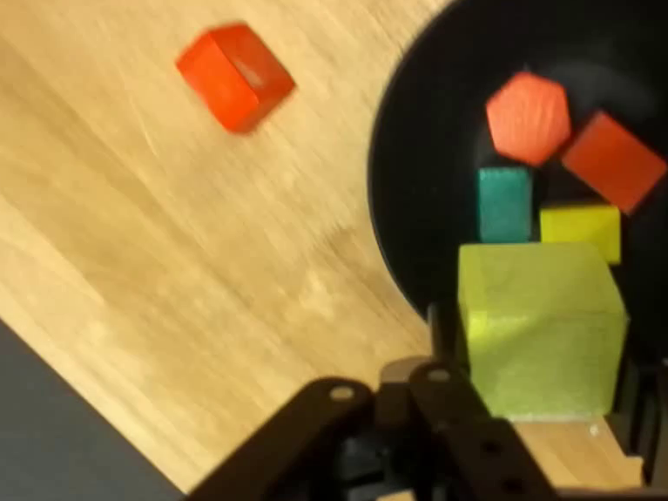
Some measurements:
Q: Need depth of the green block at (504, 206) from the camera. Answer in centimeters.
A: 29.4 centimeters
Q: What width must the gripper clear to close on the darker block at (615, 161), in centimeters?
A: 2.7 centimeters
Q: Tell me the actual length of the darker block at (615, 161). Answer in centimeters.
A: 4.0 centimeters
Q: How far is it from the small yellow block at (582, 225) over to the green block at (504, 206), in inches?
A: 1.4 inches
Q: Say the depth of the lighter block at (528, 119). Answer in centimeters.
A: 28.2 centimeters
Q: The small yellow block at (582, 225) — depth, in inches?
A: 11.4 inches
